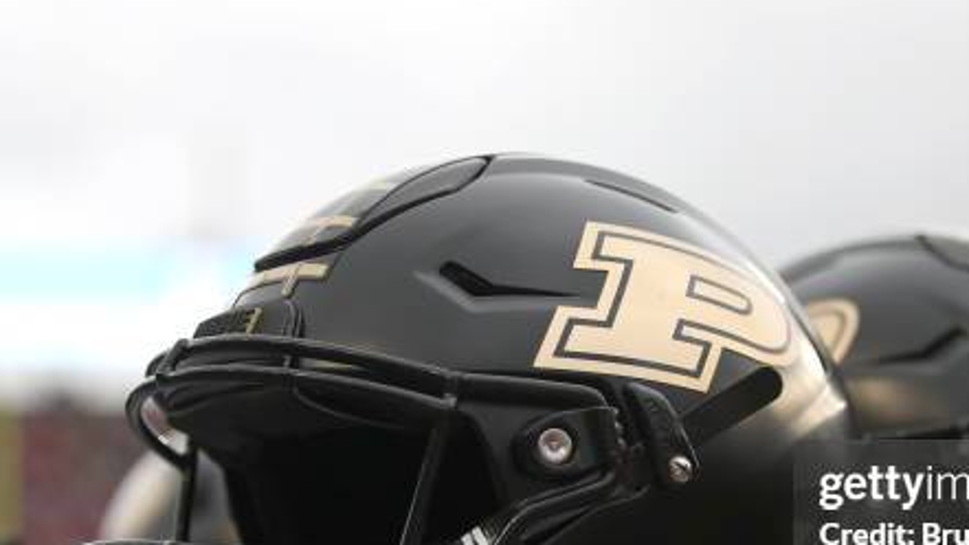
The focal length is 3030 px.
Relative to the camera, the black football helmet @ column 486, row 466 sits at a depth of 114.2 centimeters.
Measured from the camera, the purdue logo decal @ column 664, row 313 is 117.5 centimeters away.
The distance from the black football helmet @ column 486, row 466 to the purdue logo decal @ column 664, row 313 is 9.5 centimeters.
